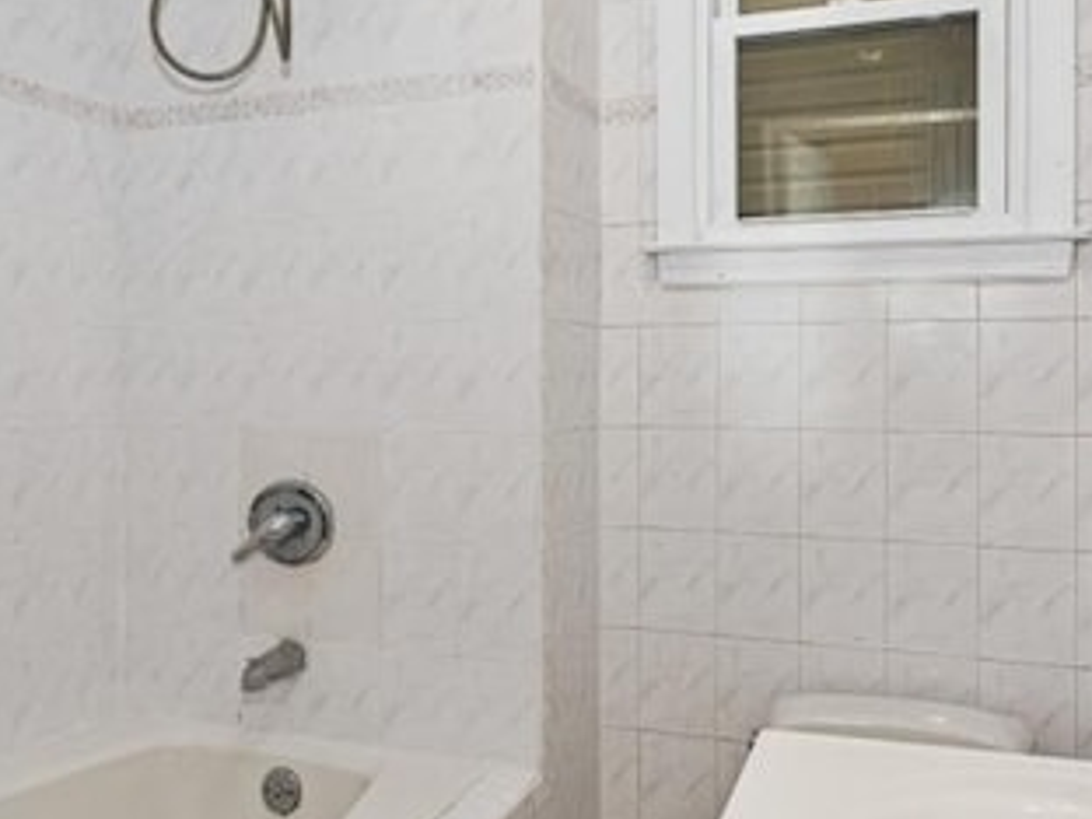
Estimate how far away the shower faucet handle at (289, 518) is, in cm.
199.5
